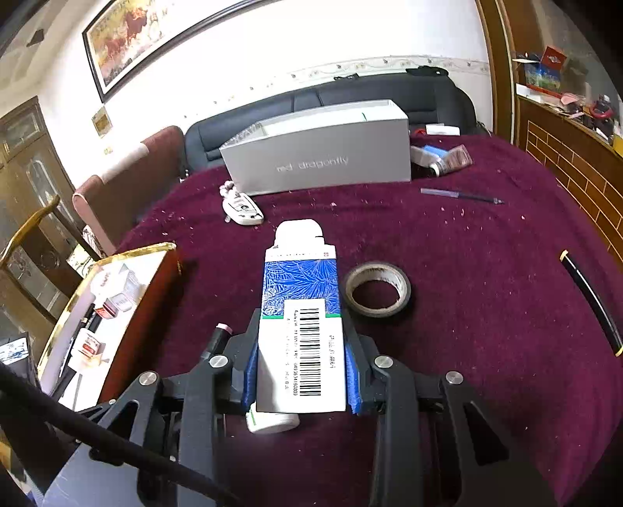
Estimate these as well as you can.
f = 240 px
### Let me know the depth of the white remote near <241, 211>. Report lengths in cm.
34.0 centimeters.

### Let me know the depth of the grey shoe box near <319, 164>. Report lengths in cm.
33.4 centimeters.

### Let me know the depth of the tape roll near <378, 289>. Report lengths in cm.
20.7 centimeters.

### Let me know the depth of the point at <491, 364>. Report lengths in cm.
12.4 centimeters.

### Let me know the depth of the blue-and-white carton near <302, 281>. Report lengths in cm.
10.8 centimeters.

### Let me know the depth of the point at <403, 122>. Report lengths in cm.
25.9 centimeters.

